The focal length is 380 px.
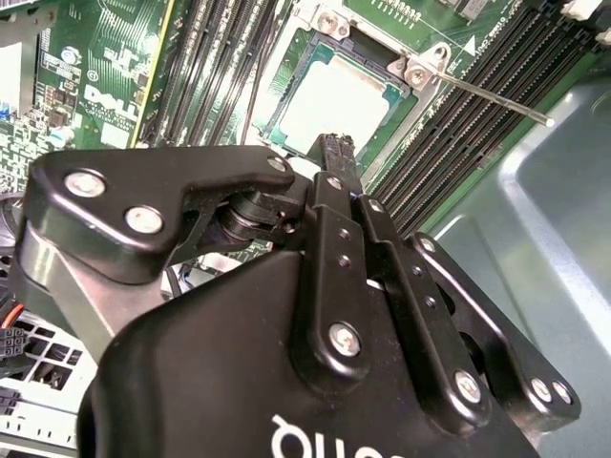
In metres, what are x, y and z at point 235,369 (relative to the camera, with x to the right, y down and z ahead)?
(-0.011, 0.023, 0.061)

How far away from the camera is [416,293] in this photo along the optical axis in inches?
3.64

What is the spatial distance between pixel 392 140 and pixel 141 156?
137 millimetres

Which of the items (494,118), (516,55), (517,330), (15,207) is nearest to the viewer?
(517,330)

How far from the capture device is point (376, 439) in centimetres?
6.2

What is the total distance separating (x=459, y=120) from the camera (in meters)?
0.185

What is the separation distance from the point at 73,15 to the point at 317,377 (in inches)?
7.34

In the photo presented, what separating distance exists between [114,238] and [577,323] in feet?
0.493

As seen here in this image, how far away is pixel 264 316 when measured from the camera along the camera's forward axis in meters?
0.073

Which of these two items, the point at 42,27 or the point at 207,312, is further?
the point at 42,27

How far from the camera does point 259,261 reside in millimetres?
87

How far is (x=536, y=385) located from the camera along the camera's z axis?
91 millimetres

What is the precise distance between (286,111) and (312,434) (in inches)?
5.94

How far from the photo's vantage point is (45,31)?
0.169 meters

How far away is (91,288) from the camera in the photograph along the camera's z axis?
69mm

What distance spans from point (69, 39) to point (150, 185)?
139mm

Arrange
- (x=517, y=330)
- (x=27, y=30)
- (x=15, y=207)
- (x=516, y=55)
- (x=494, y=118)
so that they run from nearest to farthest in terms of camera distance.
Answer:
1. (x=517, y=330)
2. (x=27, y=30)
3. (x=516, y=55)
4. (x=494, y=118)
5. (x=15, y=207)

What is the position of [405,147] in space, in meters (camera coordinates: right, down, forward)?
(0.053, -0.042, 0.196)

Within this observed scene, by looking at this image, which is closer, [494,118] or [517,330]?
[517,330]

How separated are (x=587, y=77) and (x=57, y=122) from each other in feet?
0.845

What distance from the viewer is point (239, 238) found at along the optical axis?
114 mm

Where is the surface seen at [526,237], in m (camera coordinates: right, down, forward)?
(0.100, 0.004, 0.168)

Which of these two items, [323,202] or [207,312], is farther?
[323,202]
